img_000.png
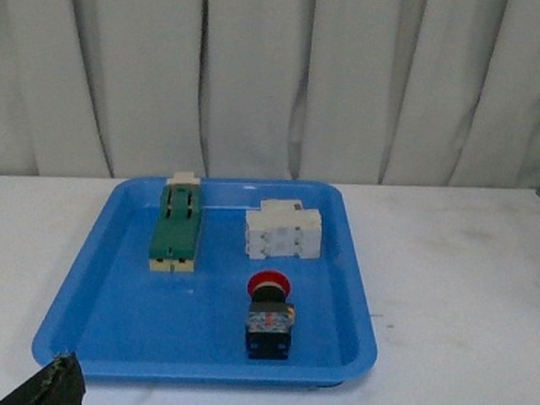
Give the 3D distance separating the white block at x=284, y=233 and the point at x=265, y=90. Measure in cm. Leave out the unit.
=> 18.2
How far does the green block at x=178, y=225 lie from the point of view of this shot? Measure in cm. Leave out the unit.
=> 58.8
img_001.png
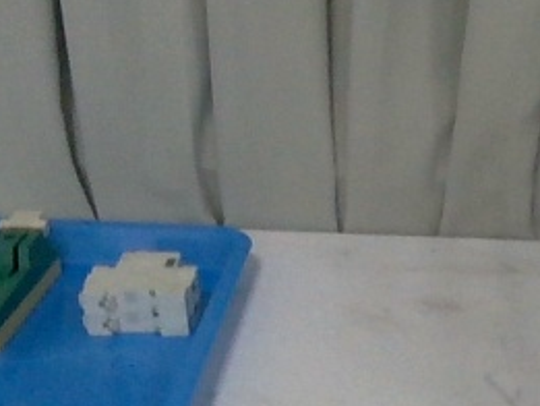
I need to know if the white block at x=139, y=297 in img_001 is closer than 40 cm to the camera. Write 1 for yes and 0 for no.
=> 0
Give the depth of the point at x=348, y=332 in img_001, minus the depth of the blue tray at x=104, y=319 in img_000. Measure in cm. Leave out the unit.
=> 10.2
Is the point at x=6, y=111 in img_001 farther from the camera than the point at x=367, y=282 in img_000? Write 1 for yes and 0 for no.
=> 1
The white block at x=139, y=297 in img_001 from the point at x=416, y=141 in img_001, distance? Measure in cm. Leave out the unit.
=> 25.9
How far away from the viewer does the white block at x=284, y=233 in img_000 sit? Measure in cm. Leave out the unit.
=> 57.7
